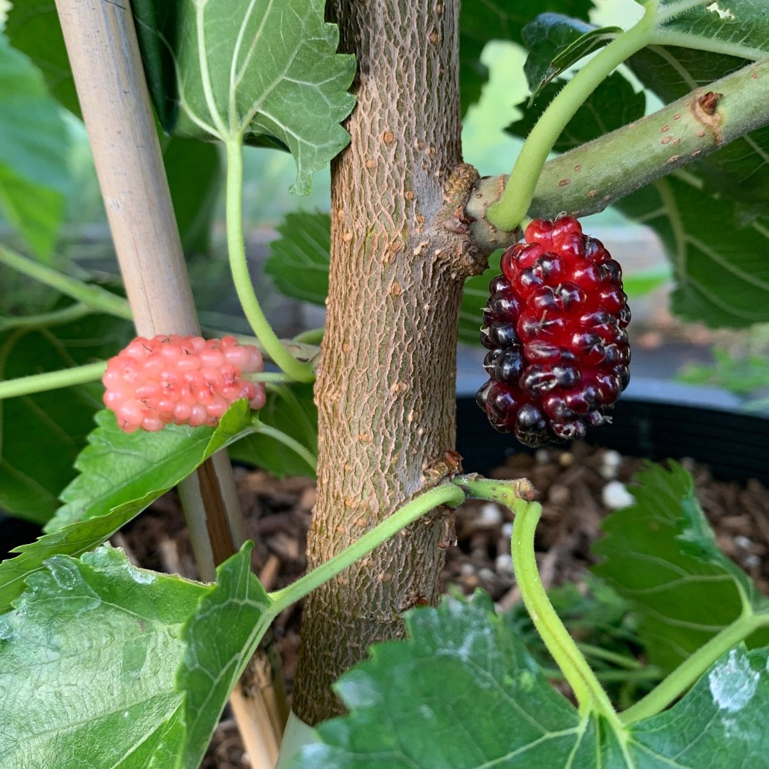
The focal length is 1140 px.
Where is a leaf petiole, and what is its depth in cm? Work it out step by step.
Position in the image: (243, 274)
Edges: (227, 138), (292, 378)
Span in pixels = √((292 − 227)² + (378 − 138)²) = 249 px
Real span ≈ 3.1 cm
Distance from the camera = focal length × real span ÷ span in pixels = 1140 × 3.1 ÷ 249 = 14.2 cm
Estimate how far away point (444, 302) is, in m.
0.142
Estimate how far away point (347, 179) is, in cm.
14.0
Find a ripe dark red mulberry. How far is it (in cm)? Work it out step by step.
Position in the image: (554, 336)
Edges: (542, 443), (566, 216)
Span in pixels = √((566 − 542)² + (443 − 216)²) = 228 px
Real span ≈ 2.6 cm
Distance from the camera = focal length × real span ÷ span in pixels = 1140 × 2.6 ÷ 228 = 13.0 cm
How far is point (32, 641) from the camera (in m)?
0.133
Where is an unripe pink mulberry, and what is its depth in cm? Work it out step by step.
Position in the image: (180, 381)
Edges: (104, 392), (263, 369)
Span in pixels = √((263 − 104)² + (392 − 369)²) = 161 px
Real span ≈ 2.1 cm
Distance from the camera = focal length × real span ÷ span in pixels = 1140 × 2.1 ÷ 161 = 14.9 cm
